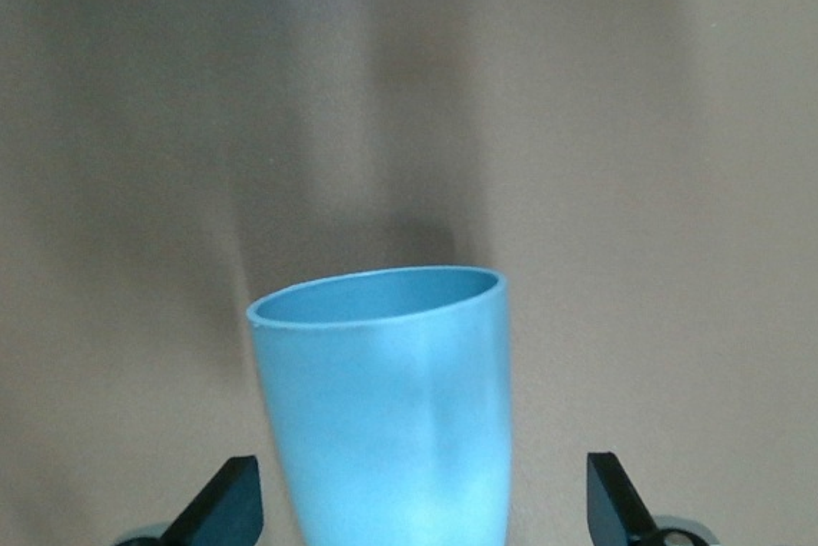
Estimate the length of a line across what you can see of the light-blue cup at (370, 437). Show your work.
Physical span ~ 8.0 cm
Endpoints: (275, 440), (510, 434)
Span in pixels = sqrt((510 - 275)**2 + (440 - 434)**2) = 235 px
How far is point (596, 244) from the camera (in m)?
0.229
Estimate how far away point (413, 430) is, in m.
0.148
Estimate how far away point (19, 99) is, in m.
0.188
